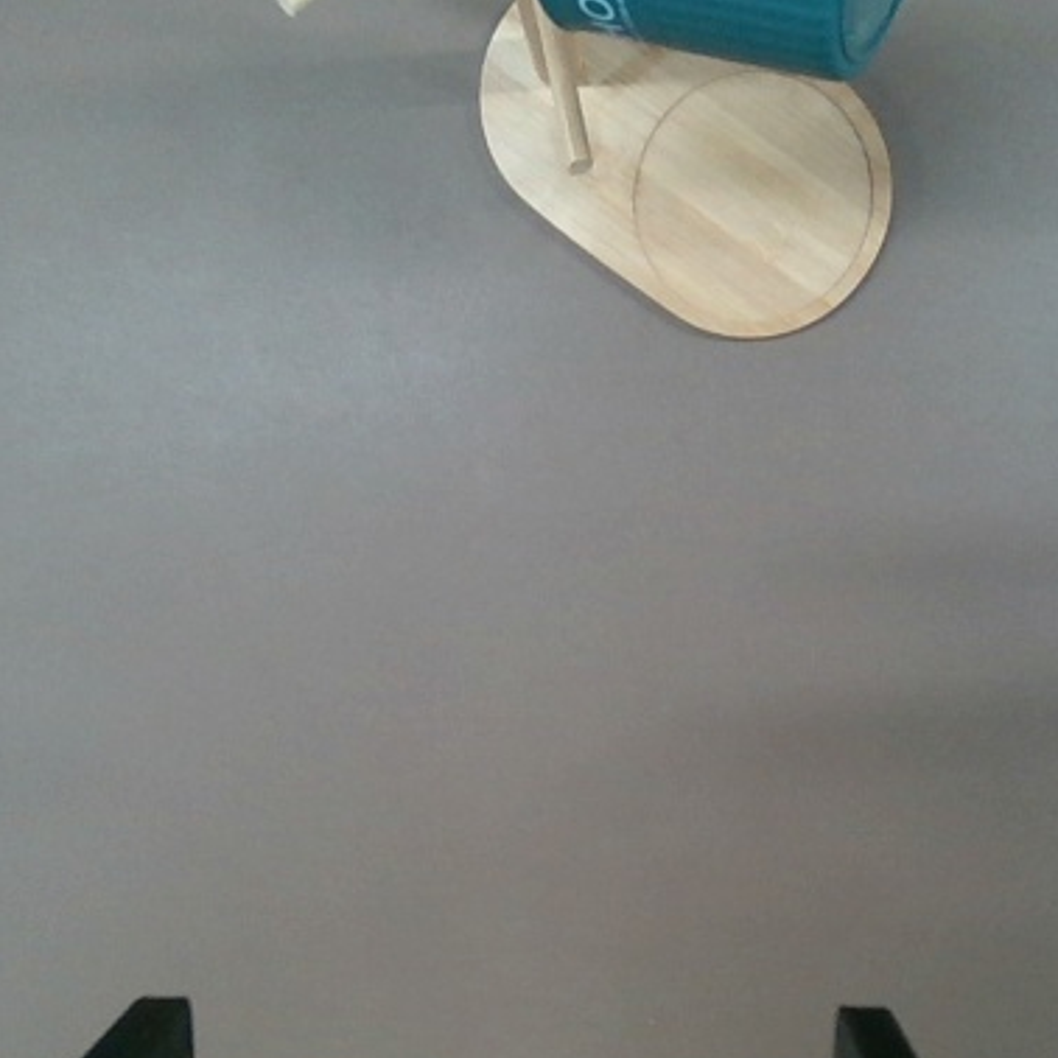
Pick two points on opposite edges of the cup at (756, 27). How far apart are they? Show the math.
Actual span ≈ 10.1 cm
Edge pixels: (558, 27), (891, 27)
Span in pixels = 891 - 558 = 333 px
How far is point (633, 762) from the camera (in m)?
0.61
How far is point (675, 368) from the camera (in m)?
0.57
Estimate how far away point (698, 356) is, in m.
0.57
